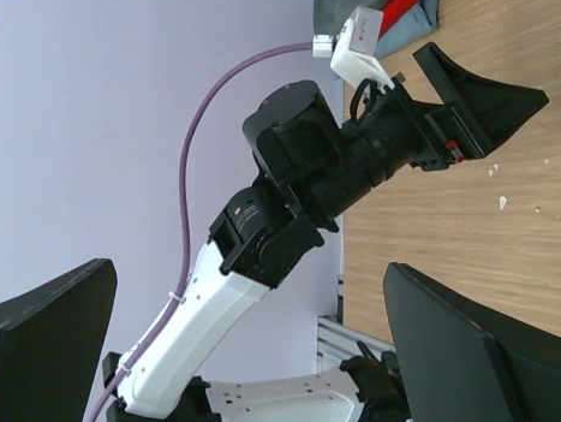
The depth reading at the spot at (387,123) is 16.0in.
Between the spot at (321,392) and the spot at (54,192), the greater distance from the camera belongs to the spot at (54,192).
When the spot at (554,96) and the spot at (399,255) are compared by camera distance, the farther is the spot at (399,255).
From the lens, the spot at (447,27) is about 26.1in away.
